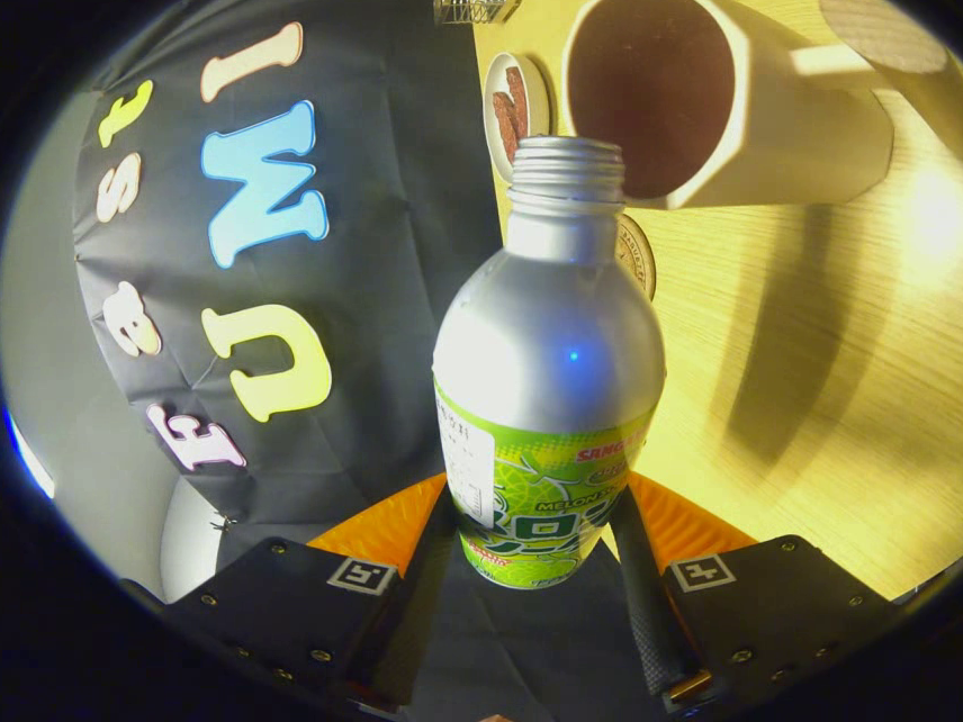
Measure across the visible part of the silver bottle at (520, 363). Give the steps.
Physical span ≈ 5.7 cm
Endpoints: (435, 374), (663, 346)
Apparent span = √((663 − 435)² + (374 − 346)²) = 230 px
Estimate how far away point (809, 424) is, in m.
0.16
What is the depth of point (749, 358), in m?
0.20
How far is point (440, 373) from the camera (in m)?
0.09
